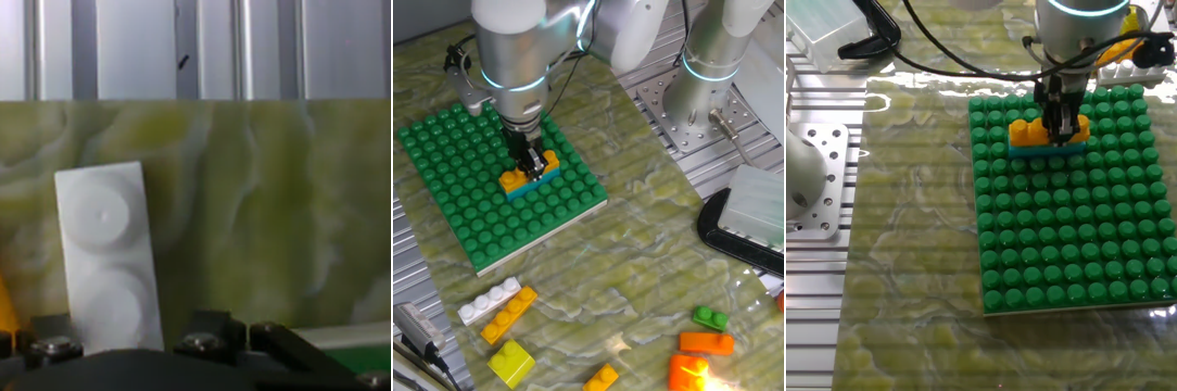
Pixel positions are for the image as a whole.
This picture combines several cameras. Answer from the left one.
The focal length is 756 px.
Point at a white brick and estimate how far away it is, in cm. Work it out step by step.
Pixel: (109, 250)
Edge pixels: (63, 265), (152, 255)
Span in the image = √((152 - 63)² + (265 - 255)²) = 90 px
Actual span ≈ 3.0 cm
Depth = focal length × actual span / span in the image = 756 × 3.0 / 90 = 25.2 cm
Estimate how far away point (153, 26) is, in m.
0.29
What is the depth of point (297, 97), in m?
0.29
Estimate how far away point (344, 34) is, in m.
0.29
